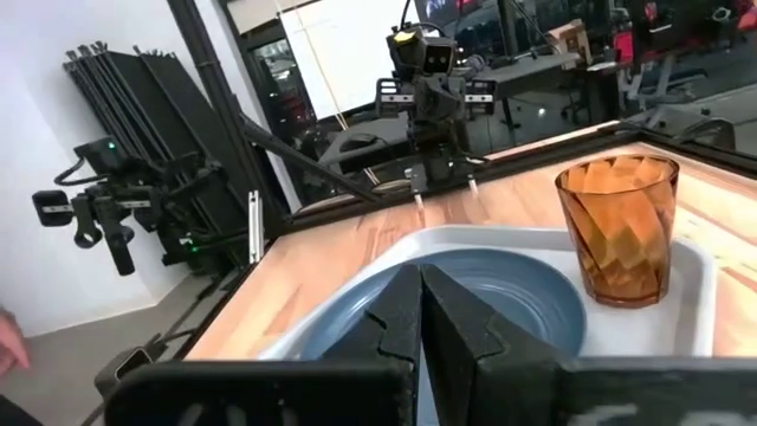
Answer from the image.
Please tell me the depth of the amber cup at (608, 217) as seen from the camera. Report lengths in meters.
0.298 m

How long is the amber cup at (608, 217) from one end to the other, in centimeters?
13.5 cm

